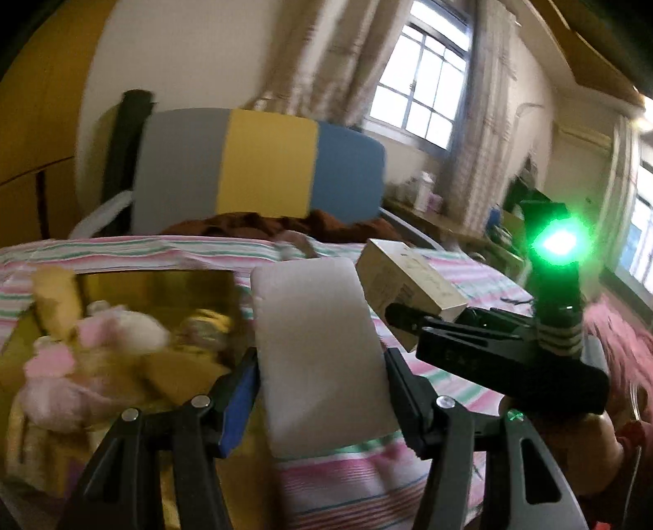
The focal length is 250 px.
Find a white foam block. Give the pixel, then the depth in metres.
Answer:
(320, 347), 0.108 metres

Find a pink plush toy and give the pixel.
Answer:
(54,363)

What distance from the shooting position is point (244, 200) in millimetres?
953

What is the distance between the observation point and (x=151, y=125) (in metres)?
0.735

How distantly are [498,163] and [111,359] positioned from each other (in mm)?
2199

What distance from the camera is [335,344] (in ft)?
0.361

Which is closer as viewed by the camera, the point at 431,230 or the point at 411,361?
the point at 411,361

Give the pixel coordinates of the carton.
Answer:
(405, 285)

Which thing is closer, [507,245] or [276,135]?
[276,135]

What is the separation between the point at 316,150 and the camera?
1013mm

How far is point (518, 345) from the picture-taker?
0.407ft

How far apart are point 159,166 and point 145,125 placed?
0.713ft

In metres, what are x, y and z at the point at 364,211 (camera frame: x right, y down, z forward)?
(0.178, -0.252, 1.173)

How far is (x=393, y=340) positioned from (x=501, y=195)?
8.087ft

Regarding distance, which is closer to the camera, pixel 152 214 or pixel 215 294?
pixel 215 294

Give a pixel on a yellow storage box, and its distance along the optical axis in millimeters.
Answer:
[171,285], 266 millimeters

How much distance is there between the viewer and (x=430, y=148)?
1.575m

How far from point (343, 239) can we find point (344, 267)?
2.108 feet

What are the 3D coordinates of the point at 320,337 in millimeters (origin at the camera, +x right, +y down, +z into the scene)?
(-3, 33, 111)

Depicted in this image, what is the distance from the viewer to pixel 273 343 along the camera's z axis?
0.108 meters

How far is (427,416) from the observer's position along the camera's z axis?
66 mm
